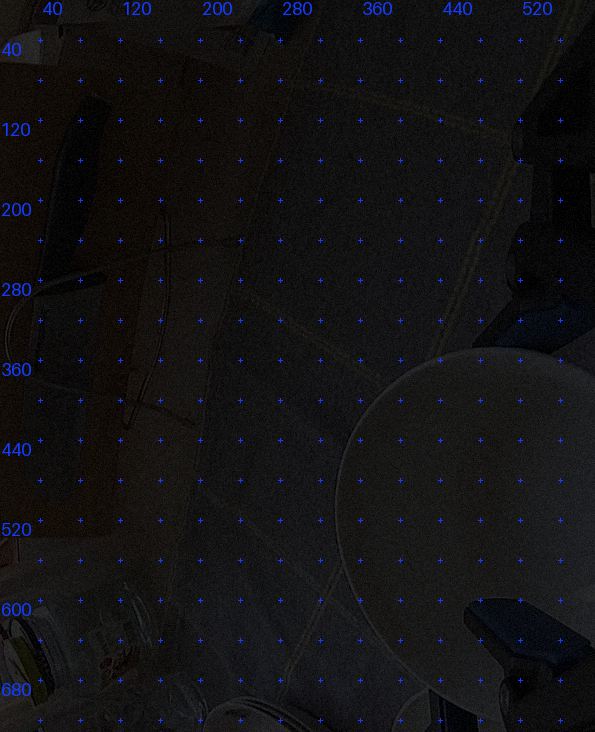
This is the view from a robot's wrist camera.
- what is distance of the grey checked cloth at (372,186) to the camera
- 31.8 cm
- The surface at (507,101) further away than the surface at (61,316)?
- no
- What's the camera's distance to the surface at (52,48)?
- 35.3 cm
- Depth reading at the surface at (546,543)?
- 14.4 cm
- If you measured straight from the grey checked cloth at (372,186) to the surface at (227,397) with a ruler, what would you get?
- 18.3 cm
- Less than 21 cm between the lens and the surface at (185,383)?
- no
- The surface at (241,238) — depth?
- 39.7 cm
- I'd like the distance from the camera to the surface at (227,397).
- 41.9 cm
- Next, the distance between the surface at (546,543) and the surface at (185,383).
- 34.8 cm
